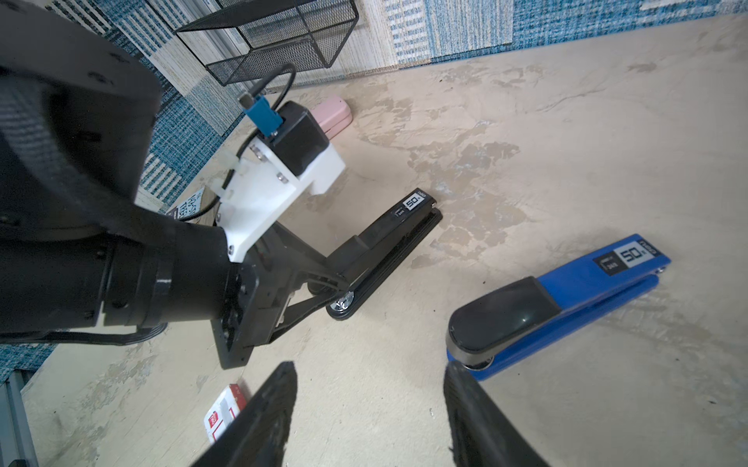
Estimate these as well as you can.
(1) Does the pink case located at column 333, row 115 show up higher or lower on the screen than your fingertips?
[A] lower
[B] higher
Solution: [B] higher
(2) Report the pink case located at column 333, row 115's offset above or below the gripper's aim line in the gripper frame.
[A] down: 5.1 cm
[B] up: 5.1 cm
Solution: [B] up: 5.1 cm
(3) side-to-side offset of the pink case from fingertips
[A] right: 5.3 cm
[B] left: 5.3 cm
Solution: [B] left: 5.3 cm
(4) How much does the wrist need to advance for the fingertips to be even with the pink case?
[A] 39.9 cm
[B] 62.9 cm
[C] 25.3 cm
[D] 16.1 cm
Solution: [A] 39.9 cm
